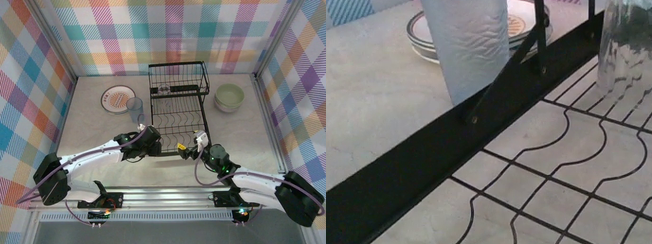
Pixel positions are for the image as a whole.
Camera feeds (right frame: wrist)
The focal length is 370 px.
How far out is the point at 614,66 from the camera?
34.7 centimetres

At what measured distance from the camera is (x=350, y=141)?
1.297 ft

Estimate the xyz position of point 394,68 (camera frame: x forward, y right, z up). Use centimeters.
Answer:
(52.5, -12.5, 7.2)

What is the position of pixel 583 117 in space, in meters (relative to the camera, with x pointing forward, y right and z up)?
(0.365, 0.095, 0.004)

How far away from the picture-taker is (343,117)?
17.12 inches

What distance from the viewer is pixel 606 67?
357 mm

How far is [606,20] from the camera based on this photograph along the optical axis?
0.334 m

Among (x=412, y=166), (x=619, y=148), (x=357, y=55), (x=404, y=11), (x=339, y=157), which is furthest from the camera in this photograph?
(x=404, y=11)

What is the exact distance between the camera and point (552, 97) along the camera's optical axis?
40.6cm

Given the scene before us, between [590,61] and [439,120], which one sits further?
[590,61]

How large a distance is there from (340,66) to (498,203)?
1.206ft

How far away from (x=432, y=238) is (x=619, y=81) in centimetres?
22.4

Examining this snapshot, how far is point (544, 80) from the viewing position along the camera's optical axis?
0.355 metres

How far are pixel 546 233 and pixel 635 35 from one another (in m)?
0.187

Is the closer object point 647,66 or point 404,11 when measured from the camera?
point 647,66

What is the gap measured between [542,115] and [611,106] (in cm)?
7.2

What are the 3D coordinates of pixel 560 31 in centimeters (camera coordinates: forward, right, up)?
(56.2, 11.0, 13.8)

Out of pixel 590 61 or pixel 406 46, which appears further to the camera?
pixel 406 46

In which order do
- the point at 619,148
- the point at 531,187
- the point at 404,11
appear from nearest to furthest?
1. the point at 531,187
2. the point at 619,148
3. the point at 404,11

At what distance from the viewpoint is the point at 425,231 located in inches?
11.10

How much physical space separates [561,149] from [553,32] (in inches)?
11.11

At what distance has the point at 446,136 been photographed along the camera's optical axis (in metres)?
0.278

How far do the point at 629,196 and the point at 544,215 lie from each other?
6.8 centimetres
